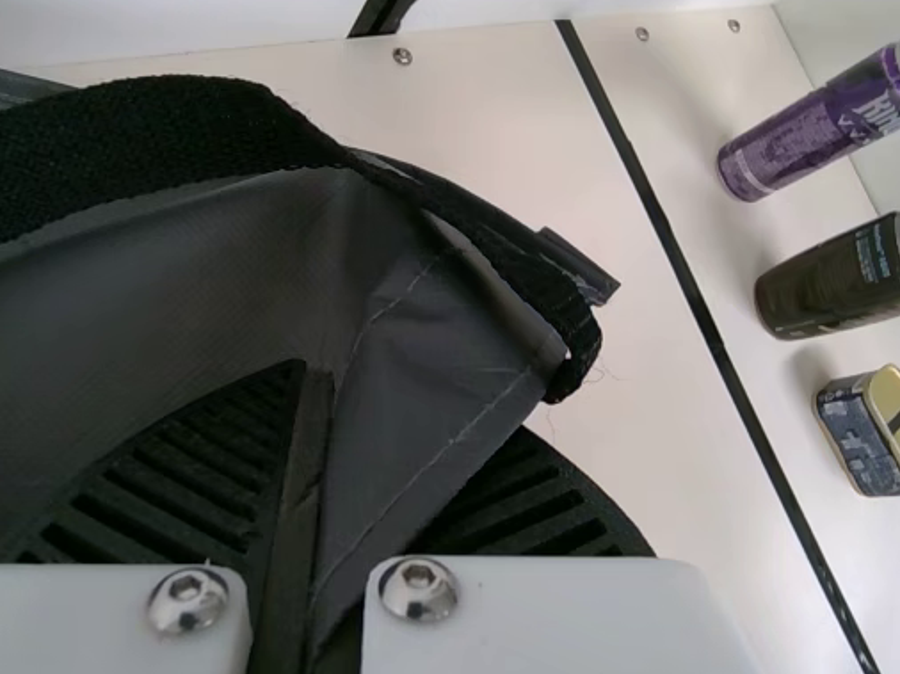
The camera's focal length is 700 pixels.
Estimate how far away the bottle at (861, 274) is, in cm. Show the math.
Actual size: about 6.9 cm
Opposite edges: (850, 230), (874, 321)
Size in pixels = sqrt((874 - 850)^2 + (321 - 230)^2) = 94 px
Depth = focal length * actual size / size in pixels = 700 * 6.9 / 94 = 51.4 cm
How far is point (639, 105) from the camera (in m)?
0.581
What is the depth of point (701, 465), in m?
0.493
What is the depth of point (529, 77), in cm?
53.6
